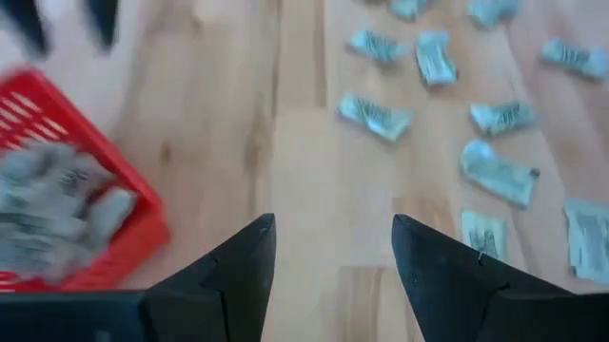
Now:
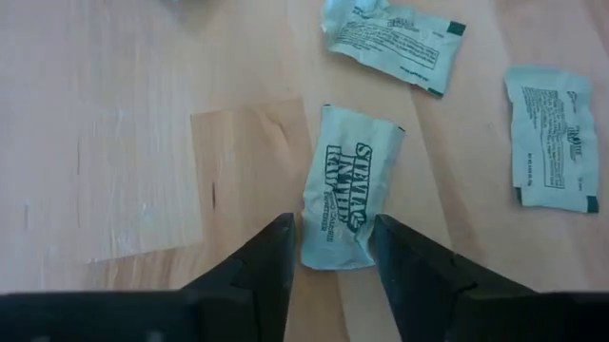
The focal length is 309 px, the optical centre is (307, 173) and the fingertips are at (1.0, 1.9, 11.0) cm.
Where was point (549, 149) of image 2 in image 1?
[592, 248]
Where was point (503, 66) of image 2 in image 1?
[563, 200]
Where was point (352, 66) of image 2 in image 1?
[477, 187]
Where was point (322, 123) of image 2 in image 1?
[462, 219]
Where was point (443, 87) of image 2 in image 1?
[528, 205]
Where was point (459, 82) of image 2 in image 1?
[536, 203]
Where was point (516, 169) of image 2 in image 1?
[572, 256]
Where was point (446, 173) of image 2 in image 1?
[530, 253]
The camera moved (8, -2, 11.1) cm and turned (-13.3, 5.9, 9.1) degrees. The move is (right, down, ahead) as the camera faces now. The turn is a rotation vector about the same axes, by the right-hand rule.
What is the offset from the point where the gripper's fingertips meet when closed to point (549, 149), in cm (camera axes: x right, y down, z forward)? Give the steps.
Match in image 1: (592, 248)
Lens distortion: small
Without the rotation = (592, 248) rotated by (13.3, -5.9, -9.1) degrees = (537, 133)
Shift in y = 133 - 149 = -16 px
Pixels from centre = 133 - 173 = -40 px
Depth = (focal length * move down - pixels from centre * move ahead) / shift = (309 * (-2) - (-40) * 11.1) / (-16) = (-618 - (-444)) / (-16) = -174 / (-16) = 10.9 cm
Right of the camera ≈ 8.7 cm
Down from the camera ≈ -0.9 cm
Offset = (right, down, depth) - fingertips = (8.7, -0.9, 10.9) - (1.0, 1.9, 11.0) = (7.7, -2.8, -0.1) cm
Would closing now pinch that exact spot? no
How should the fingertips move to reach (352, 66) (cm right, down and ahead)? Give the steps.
Match in image 1: (477, 187)
Lens distortion: small
Without the rotation = (477, 187) rotated by (13.3, -5.9, -9.1) degrees = (436, 92)
Shift in x = 436 - 352 = 84 px
Pixels from centre = 436 - 307 = 129 px
Depth = (focal length * move right - pixels from centre * move ahead) / shift = (309 * 8 - 129 * 11.1) / 84 = (2472 - 1431.9) / 84 = 1040.1 / 84 = 12.4 cm
Right of the camera = (x - centre x) * depth / focal length = (352 - 307) * 12.4 / 309 = 1.8 cm
Down from the camera = (y - centre y) * depth / focal length = (66 - 173) * 12.4 / 309 = -4.3 cm
Offset = (right, down, depth) - fingertips = (1.8, -4.3, 12.4) - (1.0, 1.9, 11.0) = (0.8, -6.2, 1.4) cm
Would closing now pinch that exact spot? no
